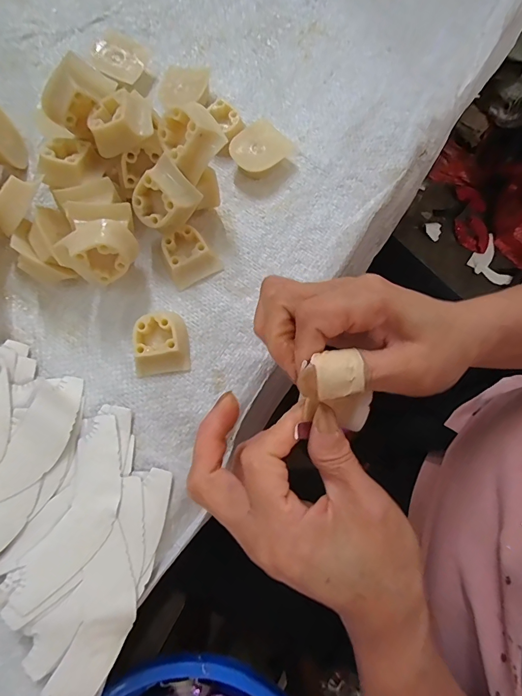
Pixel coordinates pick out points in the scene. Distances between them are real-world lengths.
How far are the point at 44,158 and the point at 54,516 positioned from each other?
0.235 m

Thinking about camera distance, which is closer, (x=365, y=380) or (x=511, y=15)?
(x=365, y=380)

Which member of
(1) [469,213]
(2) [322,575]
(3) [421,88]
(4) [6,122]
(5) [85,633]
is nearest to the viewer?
(2) [322,575]

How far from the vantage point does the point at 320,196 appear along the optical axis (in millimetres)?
300

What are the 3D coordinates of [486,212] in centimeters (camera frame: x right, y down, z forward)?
(64.7, -38.9, 107.7)

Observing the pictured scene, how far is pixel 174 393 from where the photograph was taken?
10.39 inches

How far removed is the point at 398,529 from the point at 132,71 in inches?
14.97

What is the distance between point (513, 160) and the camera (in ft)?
3.389

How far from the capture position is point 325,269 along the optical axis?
284mm

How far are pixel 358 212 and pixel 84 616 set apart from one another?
332 mm

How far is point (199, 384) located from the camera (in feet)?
0.872

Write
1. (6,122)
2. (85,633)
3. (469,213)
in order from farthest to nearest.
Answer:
(469,213)
(6,122)
(85,633)

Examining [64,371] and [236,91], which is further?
[236,91]

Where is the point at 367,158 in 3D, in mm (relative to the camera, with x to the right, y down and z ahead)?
(88, -155, 307)

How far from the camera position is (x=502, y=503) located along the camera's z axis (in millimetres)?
232

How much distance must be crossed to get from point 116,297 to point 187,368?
0.078 meters

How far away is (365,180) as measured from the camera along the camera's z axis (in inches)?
11.91

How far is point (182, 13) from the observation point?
341 mm

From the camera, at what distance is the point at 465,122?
1.024 metres

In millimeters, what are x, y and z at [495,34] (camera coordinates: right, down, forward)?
(204, -274, 327)

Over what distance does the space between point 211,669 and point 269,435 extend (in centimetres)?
26.1

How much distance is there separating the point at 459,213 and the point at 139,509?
3.876ft
